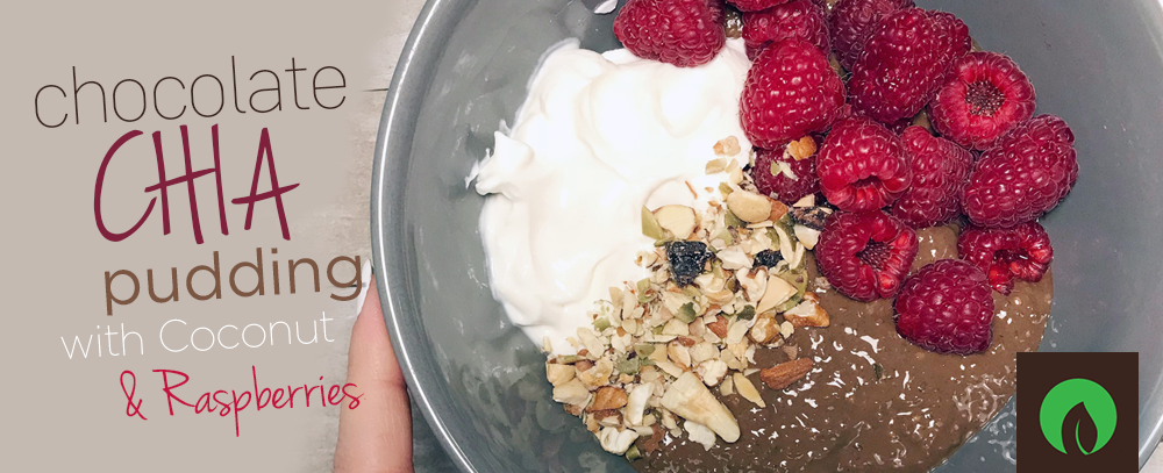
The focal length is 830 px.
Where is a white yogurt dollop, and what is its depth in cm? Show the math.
Pixel: (597, 177)
Endpoints: (501, 300), (732, 40)
Apparent size = sqrt((732 - 501)^2 + (300 - 40)^2) = 348 px
Actual size ≈ 6.6 cm
Distance = focal length * actual size / apparent size = 830 * 6.6 / 348 = 15.7 cm
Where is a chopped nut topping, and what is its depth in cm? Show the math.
Pixel: (696, 316)
Endpoints: (598, 439), (814, 144)
Apparent size = sqrt((814 - 598)^2 + (439 - 144)^2) = 366 px
Actual size ≈ 7.1 cm
Distance = focal length * actual size / apparent size = 830 * 7.1 / 366 = 16.1 cm
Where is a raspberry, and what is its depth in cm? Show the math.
Pixel: (905, 63)
Endpoints: (857, 112), (951, 15)
Apparent size = sqrt((951 - 857)^2 + (112 - 15)^2) = 135 px
Actual size ≈ 2.5 cm
Distance = focal length * actual size / apparent size = 830 * 2.5 / 135 = 15.4 cm
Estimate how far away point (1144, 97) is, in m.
0.14
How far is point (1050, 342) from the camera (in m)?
0.17
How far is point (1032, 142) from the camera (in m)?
0.15
